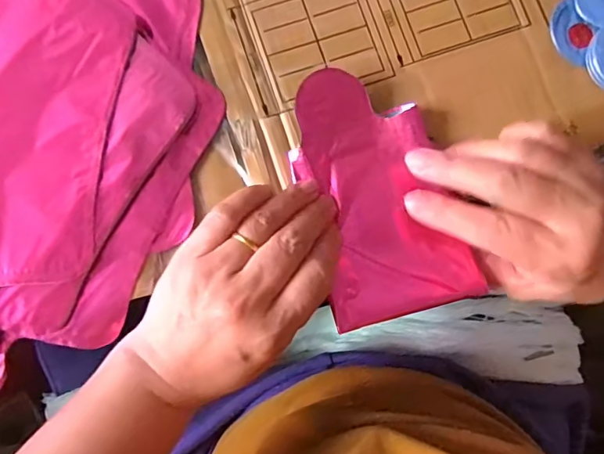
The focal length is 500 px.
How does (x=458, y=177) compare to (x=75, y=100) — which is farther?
(x=75, y=100)

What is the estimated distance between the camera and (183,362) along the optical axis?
9.66 inches

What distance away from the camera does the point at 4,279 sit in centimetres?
26.9

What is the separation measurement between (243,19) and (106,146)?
11.4 centimetres

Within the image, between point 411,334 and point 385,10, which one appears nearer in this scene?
point 385,10

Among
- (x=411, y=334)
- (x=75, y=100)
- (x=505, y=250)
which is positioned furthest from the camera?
(x=411, y=334)

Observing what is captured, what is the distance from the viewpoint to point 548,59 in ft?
0.98

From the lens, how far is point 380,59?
0.992 feet

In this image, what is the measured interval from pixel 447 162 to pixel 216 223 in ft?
0.40

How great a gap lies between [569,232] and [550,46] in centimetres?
13.1

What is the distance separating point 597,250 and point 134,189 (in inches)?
9.57

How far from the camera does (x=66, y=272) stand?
27.2 cm

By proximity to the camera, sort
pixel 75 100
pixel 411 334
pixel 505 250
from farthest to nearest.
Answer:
1. pixel 411 334
2. pixel 75 100
3. pixel 505 250

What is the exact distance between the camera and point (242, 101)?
0.30 m

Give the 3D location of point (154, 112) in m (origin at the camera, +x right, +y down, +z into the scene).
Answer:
(-0.086, -0.066, 0.288)

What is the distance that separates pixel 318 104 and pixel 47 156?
6.11 inches

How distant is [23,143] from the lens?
279 mm

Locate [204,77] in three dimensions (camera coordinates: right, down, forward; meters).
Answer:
(-0.059, -0.090, 0.300)

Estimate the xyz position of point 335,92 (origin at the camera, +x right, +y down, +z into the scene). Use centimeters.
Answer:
(1.9, -7.6, 28.2)

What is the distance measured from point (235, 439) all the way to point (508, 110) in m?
0.30

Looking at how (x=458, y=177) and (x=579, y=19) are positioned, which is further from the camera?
(x=579, y=19)

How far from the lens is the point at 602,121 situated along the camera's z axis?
295mm

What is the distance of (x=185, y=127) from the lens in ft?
0.96
